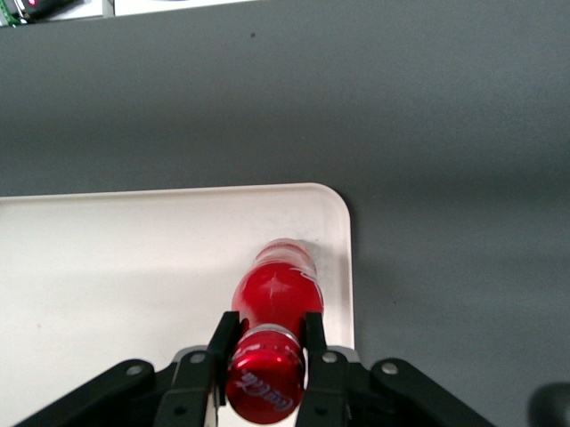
What's the depth of the cream tray @ (117, 267) in this frame? Measure in inches. Leave out the unit. 13.1
Give the depth of the spot at (485, 183) relative to the camera. Measure in inches. Leave out the unit. 11.9
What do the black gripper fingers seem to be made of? They seem to be made of hard black plastic or metal, with metal screws.
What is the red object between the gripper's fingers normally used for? Holding a drink
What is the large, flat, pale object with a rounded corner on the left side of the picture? A cream tray
